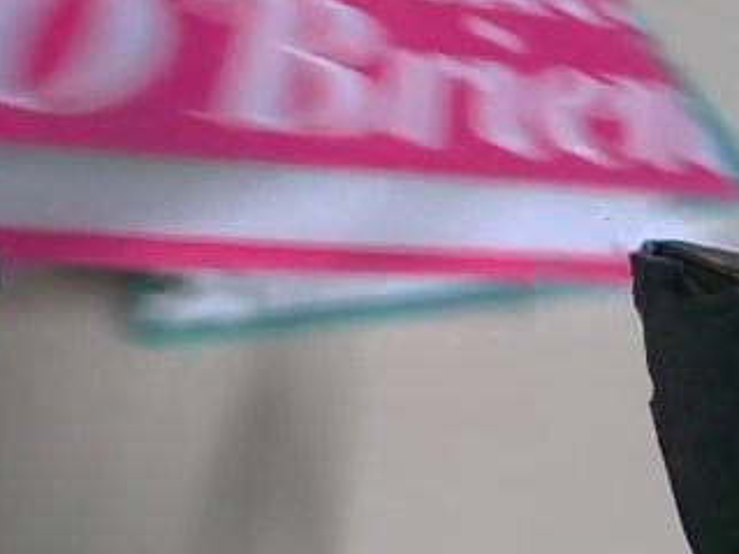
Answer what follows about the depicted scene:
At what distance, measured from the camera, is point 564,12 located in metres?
0.203

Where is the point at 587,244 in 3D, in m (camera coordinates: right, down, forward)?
(0.042, -0.007, 0.190)

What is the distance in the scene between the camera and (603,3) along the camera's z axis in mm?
212

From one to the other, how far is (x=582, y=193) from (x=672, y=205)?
0.023 metres

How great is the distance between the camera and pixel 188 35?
0.489 ft

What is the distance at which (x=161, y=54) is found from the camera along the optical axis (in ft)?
0.472

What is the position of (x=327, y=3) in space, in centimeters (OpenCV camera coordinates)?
(-0.8, -5.2, 17.0)

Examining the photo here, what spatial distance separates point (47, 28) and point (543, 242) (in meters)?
0.102

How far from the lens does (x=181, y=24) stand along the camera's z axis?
0.492 feet

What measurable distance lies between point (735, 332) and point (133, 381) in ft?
0.382

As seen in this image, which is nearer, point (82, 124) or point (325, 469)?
point (82, 124)

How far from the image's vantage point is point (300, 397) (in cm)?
18.8

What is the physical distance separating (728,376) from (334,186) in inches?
3.02

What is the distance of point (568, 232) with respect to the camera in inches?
7.22

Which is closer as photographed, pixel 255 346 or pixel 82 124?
pixel 82 124

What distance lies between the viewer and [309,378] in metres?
0.192

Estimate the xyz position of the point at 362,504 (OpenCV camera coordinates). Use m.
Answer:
(-0.002, 0.043, 0.181)

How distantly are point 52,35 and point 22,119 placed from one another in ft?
0.063

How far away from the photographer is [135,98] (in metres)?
0.136

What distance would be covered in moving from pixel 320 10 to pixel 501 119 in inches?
1.52
